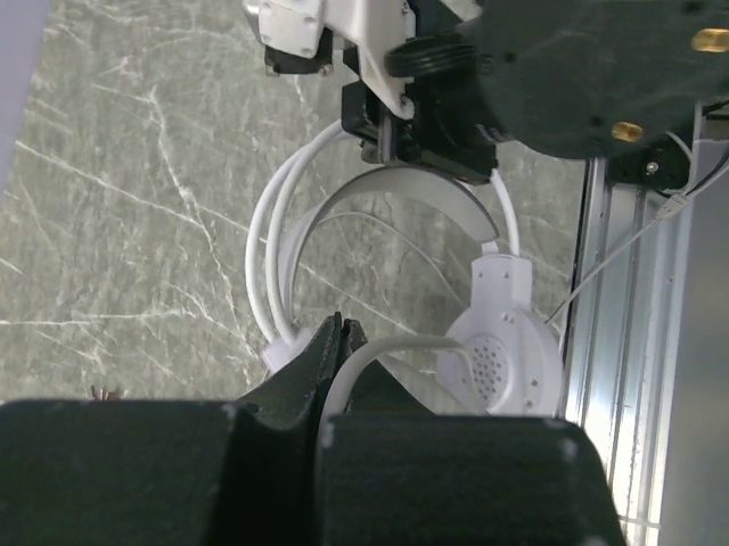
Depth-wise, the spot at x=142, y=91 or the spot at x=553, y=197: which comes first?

The spot at x=553, y=197.

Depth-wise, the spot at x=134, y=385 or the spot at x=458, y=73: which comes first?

The spot at x=458, y=73.

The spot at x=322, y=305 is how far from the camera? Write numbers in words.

Nineteen inches.

